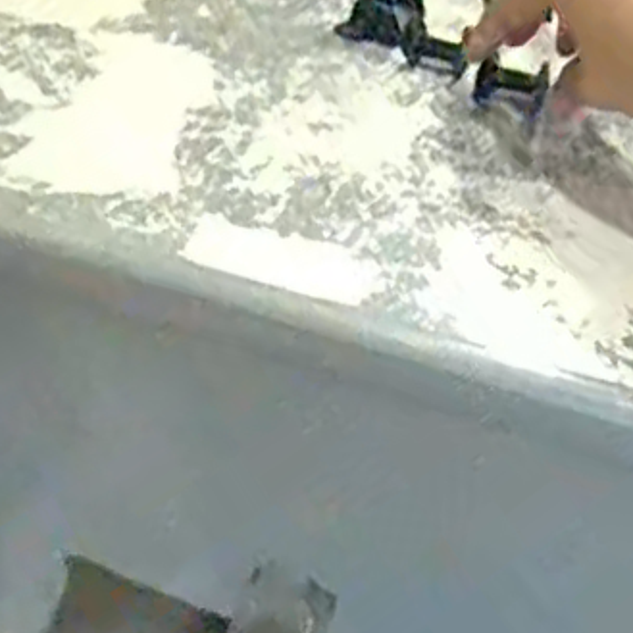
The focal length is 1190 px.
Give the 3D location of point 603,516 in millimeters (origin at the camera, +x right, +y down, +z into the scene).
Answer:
(143, 100, 587)

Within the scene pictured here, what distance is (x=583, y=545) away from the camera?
0.600 meters

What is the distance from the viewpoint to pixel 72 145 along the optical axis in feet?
1.771

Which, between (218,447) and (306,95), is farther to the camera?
(218,447)

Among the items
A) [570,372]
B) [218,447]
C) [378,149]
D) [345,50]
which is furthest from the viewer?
[218,447]

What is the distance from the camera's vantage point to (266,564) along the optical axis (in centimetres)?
67.6

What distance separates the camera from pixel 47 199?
1.667 feet

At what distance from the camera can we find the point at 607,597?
0.609 metres

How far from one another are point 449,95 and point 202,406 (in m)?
0.224

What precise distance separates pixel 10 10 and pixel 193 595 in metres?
0.341

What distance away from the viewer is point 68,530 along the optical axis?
721 mm

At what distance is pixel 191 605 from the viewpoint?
0.701 m

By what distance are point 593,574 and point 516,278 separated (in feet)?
0.706

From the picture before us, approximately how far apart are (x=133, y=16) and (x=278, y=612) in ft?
1.105

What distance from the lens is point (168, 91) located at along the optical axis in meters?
0.576

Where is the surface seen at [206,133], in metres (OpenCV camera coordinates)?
(-0.049, -0.082, 0.545)

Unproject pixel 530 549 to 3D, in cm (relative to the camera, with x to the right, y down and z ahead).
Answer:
(11.4, 12.4, 62.8)

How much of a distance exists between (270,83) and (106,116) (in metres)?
0.080

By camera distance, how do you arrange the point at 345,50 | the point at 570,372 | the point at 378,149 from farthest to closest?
the point at 345,50 > the point at 378,149 > the point at 570,372

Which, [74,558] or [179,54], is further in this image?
[74,558]

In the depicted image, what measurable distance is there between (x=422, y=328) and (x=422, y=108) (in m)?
0.149

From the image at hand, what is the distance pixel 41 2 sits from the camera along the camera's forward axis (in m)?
0.644

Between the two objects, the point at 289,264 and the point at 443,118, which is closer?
the point at 289,264
